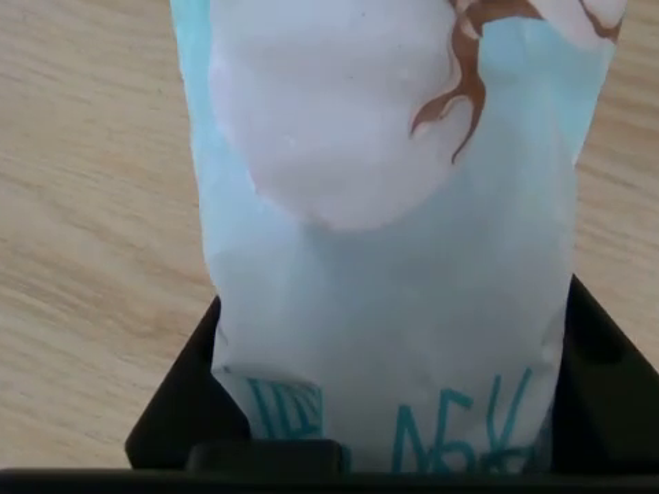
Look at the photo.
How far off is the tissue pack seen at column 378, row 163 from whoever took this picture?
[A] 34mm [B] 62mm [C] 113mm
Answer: [B] 62mm
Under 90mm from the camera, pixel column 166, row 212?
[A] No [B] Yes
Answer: [A] No
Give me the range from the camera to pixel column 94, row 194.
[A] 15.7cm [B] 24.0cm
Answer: [A] 15.7cm
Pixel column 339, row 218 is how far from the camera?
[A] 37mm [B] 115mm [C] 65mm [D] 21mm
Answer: [C] 65mm
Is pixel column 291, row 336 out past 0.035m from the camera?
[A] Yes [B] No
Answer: [A] Yes
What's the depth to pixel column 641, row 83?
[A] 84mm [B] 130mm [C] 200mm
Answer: [B] 130mm
